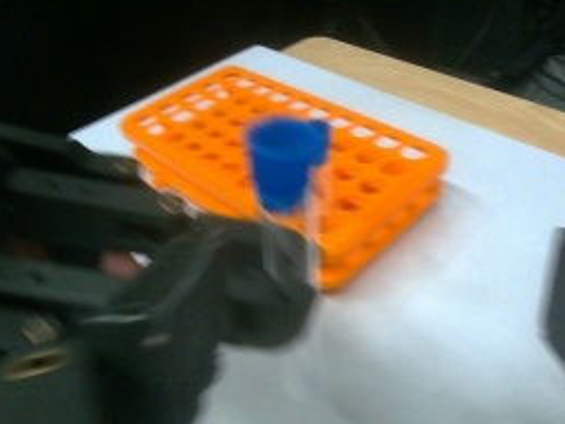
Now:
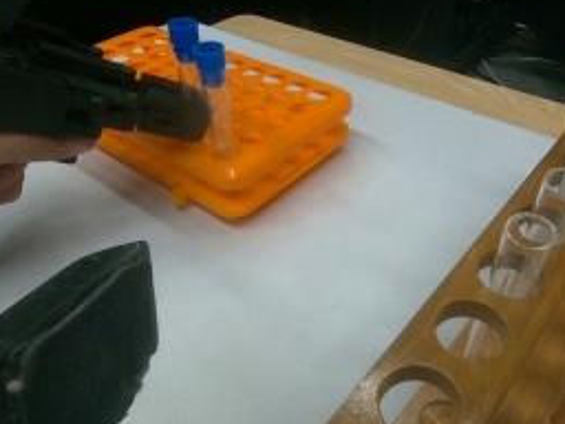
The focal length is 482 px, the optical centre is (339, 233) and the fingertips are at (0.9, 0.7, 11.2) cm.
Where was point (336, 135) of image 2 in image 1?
[431, 193]
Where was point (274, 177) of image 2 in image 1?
[370, 244]
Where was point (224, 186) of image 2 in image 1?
[323, 261]
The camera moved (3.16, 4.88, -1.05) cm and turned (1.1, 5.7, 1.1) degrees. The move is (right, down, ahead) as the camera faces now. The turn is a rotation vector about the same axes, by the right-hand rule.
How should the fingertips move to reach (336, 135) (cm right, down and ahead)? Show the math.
In image 1: (431, 193)
Lens distortion: small
Without the rotation = (431, 193) rotated by (-1.1, -5.7, -1.1) degrees = (381, 202)
Shift in y = 202 - 135 = 67 px
Pixels from centre = 202 - 233 = -31 px
Depth = (focal length × move down - pixels from centre × move ahead) / shift = (482 × 4.88 - (-31) × (-1.05)) / 67 = (2352.16 - 32.55) / 67 = 2319.61 / 67 = 34.6 cm
Right of the camera = (x - centre x) × depth / focal length = (336 - 339) × 34.6 / 482 = -0.2 cm
Down from the camera = (y - centre y) × depth / focal length = (135 - 233) × 34.6 / 482 = -7.0 cm
Offset = (right, down, depth) - fingertips = (-0.2, -7.0, 34.6) - (0.9, 0.7, 11.2) = (-1.1, -7.7, 23.4) cm
Between the fingers? no
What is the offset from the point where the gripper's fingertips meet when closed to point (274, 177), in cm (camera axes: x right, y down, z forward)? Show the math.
In image 1: (370, 244)
Lens distortion: small
Without the rotation = (370, 244) rotated by (-1.1, -5.7, -1.1) degrees = (322, 253)
Shift in y = 253 - 177 = 76 px
Pixels from centre = 253 - 233 = 20 px
Depth = (focal length × move down - pixels from centre × move ahead) / shift = (482 × 4.88 - 20 × (-1.05)) / 76 = (2352.16 - (-21)) / 76 = 2373.16 / 76 = 31.2 cm
Right of the camera = (x - centre x) × depth / focal length = (274 - 339) × 31.2 / 482 = -4.2 cm
Down from the camera = (y - centre y) × depth / focal length = (177 - 233) × 31.2 / 482 = -3.6 cm
Offset = (right, down, depth) - fingertips = (-4.2, -3.6, 31.2) - (0.9, 0.7, 11.2) = (-5.1, -4.3, 20.0) cm
Between the fingers? no
